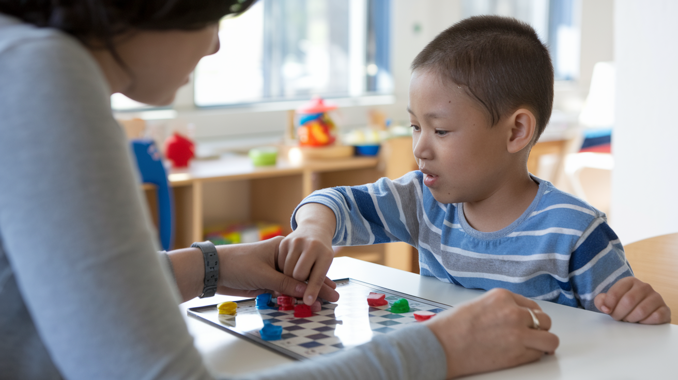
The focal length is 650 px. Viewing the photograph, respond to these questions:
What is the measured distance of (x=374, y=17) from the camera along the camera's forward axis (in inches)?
148

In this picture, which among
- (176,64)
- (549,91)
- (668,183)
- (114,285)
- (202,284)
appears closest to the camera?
(114,285)

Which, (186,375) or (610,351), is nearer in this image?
(186,375)

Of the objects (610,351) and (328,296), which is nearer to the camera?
(610,351)

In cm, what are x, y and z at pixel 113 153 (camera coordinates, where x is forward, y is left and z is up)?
(46, 16, 3)

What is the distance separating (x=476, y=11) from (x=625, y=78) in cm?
228

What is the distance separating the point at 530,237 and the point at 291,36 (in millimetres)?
2633

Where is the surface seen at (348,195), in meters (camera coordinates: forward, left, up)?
(1.19, -0.02, -0.01)

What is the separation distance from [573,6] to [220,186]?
3.39 meters

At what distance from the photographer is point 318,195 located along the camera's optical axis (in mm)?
1156

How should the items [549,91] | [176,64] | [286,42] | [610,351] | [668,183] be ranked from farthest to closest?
[286,42] → [668,183] → [549,91] → [610,351] → [176,64]

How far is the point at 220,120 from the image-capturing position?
3.13 m

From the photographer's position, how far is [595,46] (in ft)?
16.2

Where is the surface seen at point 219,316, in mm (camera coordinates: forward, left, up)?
(802, 148, -157)

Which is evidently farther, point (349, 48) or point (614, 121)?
point (349, 48)

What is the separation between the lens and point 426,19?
3.87 metres

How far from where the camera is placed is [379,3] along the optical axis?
375cm

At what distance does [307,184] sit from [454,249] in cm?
161

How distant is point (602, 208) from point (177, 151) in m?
2.68

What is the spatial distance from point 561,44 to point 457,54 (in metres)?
4.35

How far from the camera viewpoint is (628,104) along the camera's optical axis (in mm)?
2188

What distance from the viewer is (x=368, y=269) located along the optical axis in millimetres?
1060

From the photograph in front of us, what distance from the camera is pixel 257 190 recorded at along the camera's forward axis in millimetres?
2998
